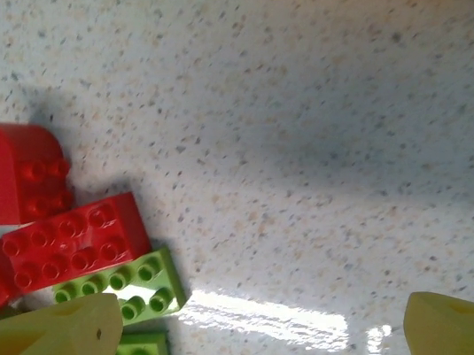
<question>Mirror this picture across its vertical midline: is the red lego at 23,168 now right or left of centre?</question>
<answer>Right</answer>
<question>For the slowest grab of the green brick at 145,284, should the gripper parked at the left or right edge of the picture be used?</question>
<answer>Right</answer>
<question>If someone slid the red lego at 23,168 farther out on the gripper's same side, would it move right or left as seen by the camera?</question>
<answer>Left</answer>
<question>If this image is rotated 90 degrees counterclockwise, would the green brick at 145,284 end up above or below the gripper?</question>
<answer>Below</answer>
